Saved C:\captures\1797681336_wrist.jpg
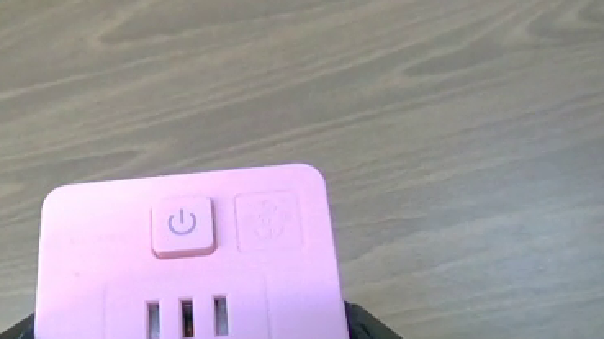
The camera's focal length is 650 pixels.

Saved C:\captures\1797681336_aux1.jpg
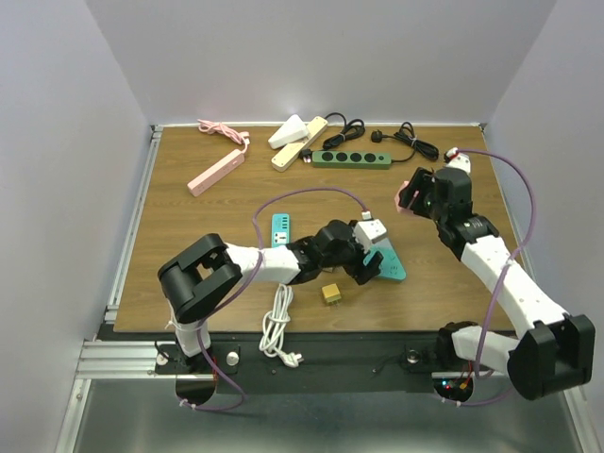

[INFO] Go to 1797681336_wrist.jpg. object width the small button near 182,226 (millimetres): 12
